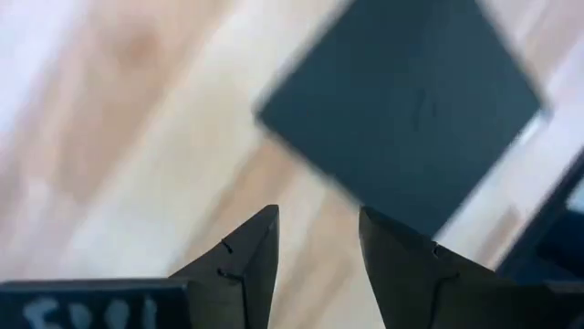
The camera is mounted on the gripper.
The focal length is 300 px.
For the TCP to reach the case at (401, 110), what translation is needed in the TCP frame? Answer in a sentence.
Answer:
To bring the fingertips to the case at (401, 110), the gripper must move 5.4 cm right, 2.7 cm up and 8.2 cm forward.
